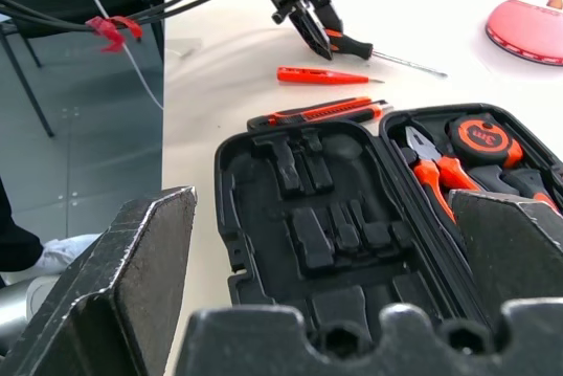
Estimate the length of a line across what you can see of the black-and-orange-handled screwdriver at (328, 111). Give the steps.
Actual size ≈ 13.6 cm
Endpoints: (254, 117), (391, 107)
Size in the image = √((391 − 254)² + (117 − 107)²) = 137 px
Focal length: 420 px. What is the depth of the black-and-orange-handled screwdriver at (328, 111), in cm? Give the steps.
Depth = focal length × actual size ÷ size in the image = 420 × 13.6 ÷ 137 = 41.7 cm
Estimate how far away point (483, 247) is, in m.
0.086
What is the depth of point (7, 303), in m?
0.373
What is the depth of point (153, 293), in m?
0.070
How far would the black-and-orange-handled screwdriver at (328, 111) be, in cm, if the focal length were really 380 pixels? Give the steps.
Depth = focal length × actual size ÷ size in the image = 380 × 13.6 ÷ 137 = 37.7 cm
